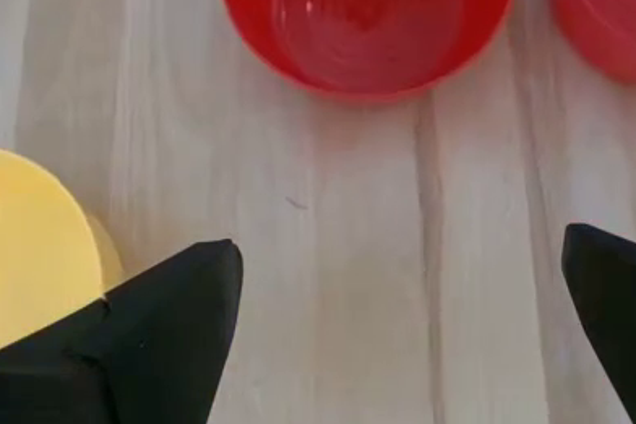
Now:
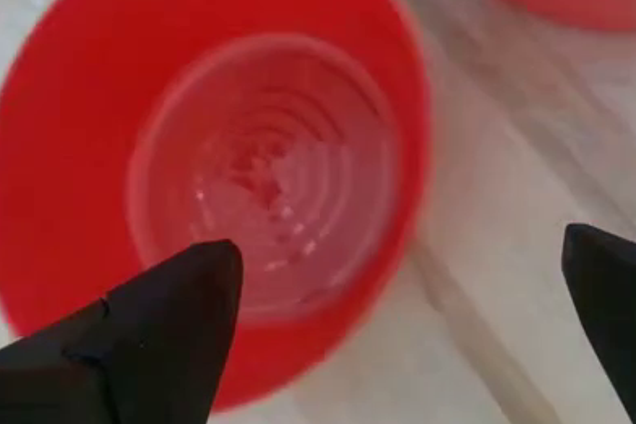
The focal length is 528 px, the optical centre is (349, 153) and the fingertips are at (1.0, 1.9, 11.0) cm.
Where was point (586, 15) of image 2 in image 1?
[586, 47]
